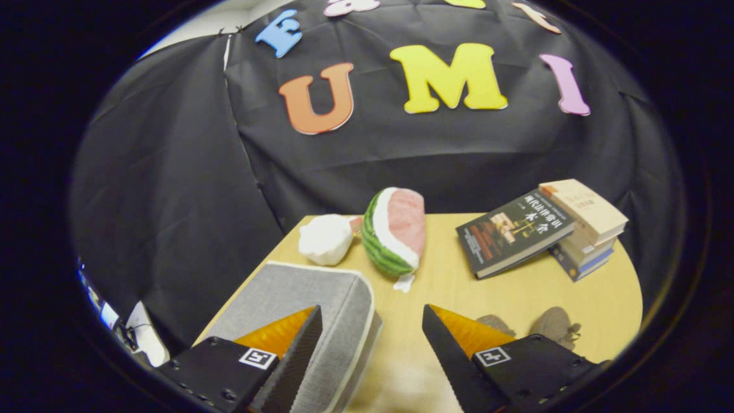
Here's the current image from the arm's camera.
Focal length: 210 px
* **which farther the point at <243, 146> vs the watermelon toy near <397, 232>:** point at <243, 146>
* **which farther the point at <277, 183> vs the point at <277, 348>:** point at <277, 183>
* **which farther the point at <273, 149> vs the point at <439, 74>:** point at <273, 149>
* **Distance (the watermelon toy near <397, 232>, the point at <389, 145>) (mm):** 417
